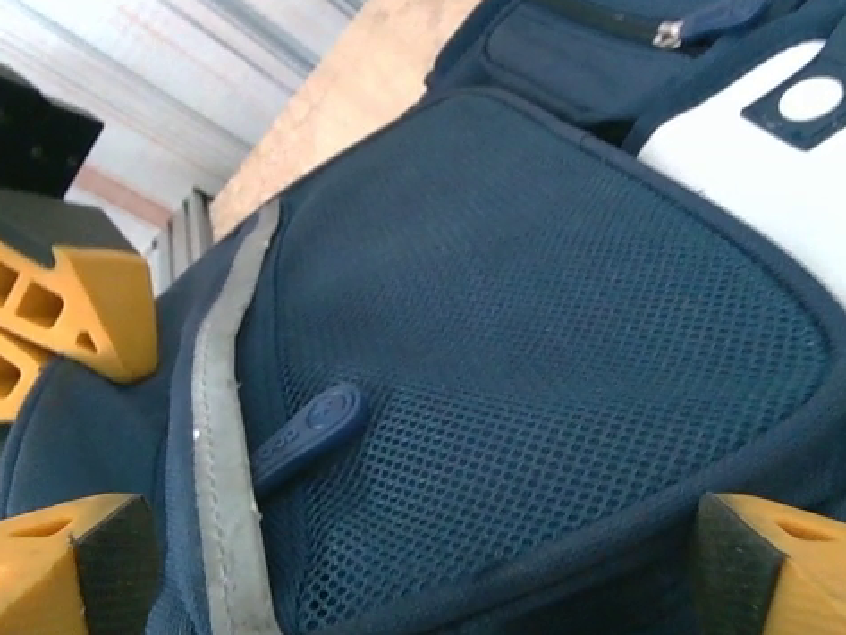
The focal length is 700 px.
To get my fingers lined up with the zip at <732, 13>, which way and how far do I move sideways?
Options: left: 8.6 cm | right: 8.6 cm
right: 8.6 cm
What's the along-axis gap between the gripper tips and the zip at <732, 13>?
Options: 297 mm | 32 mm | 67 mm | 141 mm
141 mm
